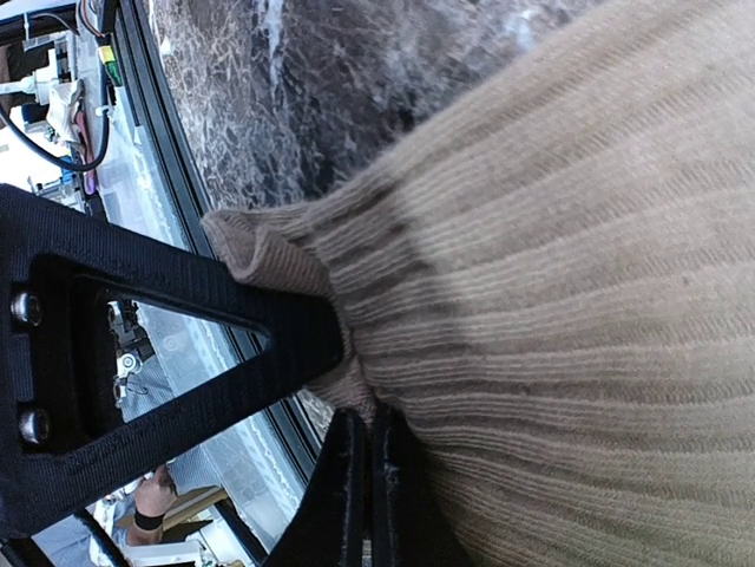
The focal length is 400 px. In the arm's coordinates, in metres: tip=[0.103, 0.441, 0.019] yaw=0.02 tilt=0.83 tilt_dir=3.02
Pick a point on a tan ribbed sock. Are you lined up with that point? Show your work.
Tan ribbed sock: pixel (536, 271)
Spot straight below the gripper: (404, 405)
Gap right in the image: about 0.023 m
Gap up in the image: about 0.042 m
Image right, in the arm's axes = (cos(yaw), sin(yaw)) = (cos(0.02), sin(0.02)) = (1.000, 0.020)
Image up, in the arm's axes = (-sin(yaw), cos(yaw)) = (-0.020, 1.000)
Move = gap right * image right + gap up * image up = 0.023 * (1.000, 0.020) + 0.042 * (-0.020, 1.000) = (0.022, 0.042) m
Target = tip + move = (0.103, 0.441) + (0.022, 0.042) = (0.125, 0.483) m
Length of the move = sqrt(0.022^2 + 0.042^2) = 0.047 m
Lined up (within 0.02 m)? 0.047 >= 0.02, so no
